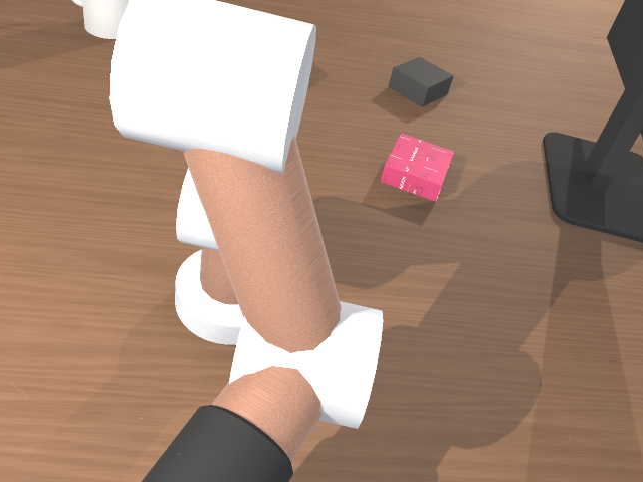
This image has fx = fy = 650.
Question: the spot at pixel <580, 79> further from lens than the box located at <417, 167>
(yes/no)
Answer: Yes.

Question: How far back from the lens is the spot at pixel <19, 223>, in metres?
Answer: 0.683 meters.

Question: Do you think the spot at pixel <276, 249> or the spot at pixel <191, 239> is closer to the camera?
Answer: The spot at pixel <276, 249>.

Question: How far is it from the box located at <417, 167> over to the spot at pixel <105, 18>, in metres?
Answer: 0.513 meters.

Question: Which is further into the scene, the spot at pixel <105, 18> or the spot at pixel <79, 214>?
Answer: The spot at pixel <105, 18>.

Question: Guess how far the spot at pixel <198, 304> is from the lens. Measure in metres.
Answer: 0.598 meters.

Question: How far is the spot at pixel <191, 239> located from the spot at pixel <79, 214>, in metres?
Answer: 0.222 meters.

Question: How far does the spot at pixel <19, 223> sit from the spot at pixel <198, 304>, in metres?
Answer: 0.229 meters.

